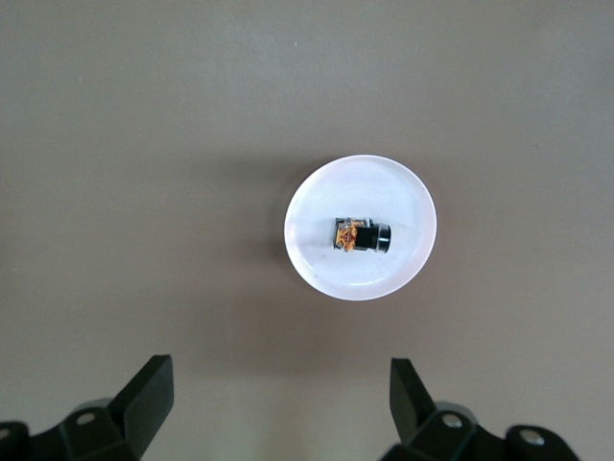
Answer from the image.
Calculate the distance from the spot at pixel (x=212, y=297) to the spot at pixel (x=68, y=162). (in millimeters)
236 mm
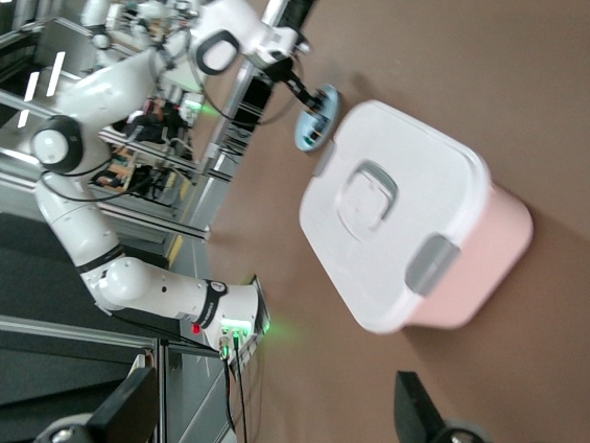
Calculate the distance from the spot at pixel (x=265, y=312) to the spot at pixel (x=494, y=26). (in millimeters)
774 mm
